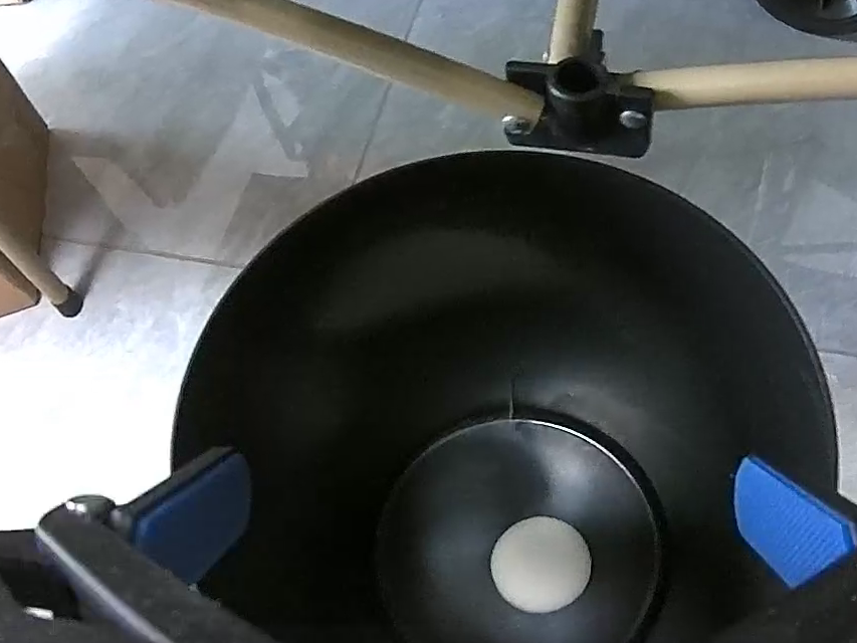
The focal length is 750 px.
Say the depth of the white ball. (in metres) 0.446 meters.
I'm wondering whether the white ball is less wide than 0.1 meters. Yep.
